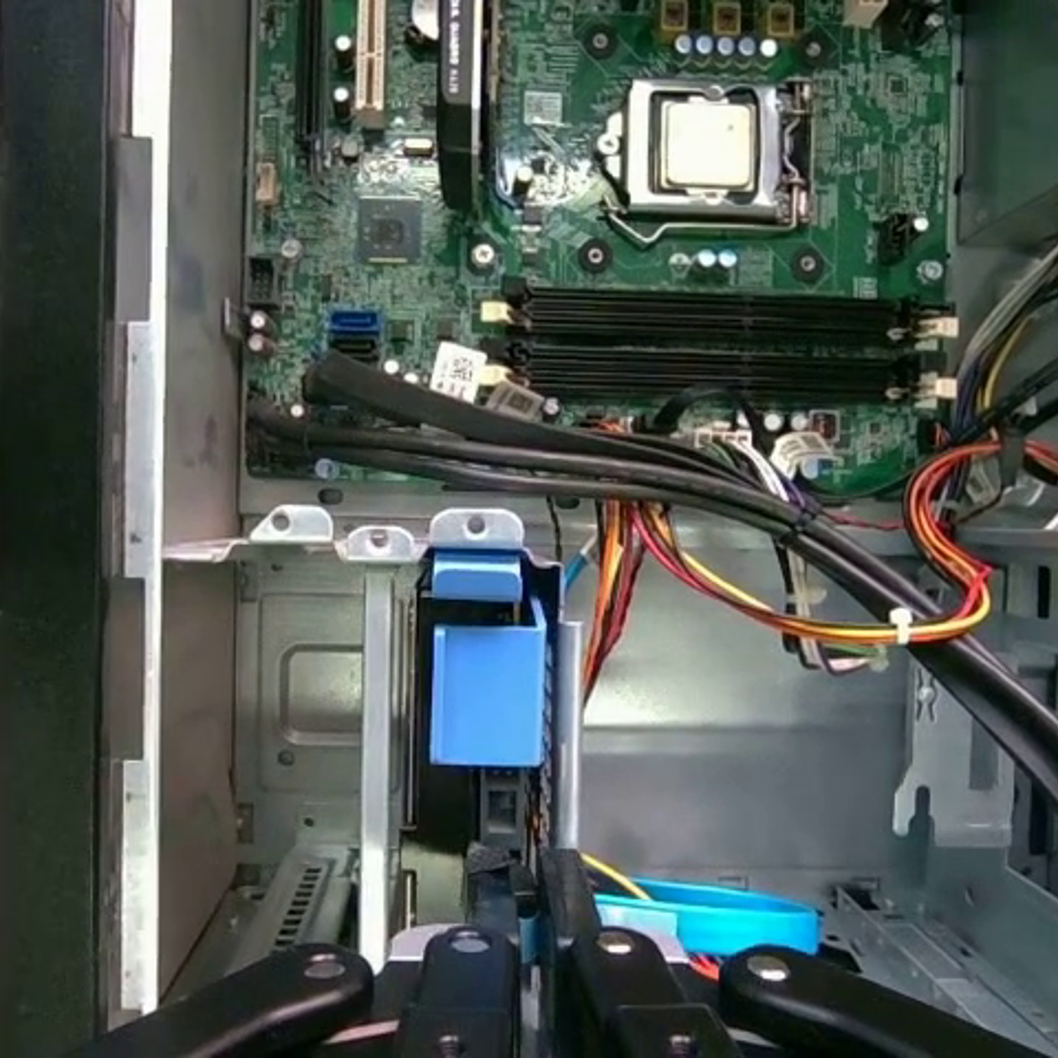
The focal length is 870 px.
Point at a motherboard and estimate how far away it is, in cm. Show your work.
Location: (556, 210)
Edge pixels: (250, 228), (947, 247)
Span in pixels = sqrt((947 - 250)^2 + (247 - 228)^2) = 697 px
Physical span ≈ 24.7 cm
Distance from the camera = focal length * physical span / span in pixels = 870 * 24.7 / 697 = 30.8 cm
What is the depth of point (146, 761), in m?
0.154
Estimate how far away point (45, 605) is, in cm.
14.5
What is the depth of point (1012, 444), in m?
0.265
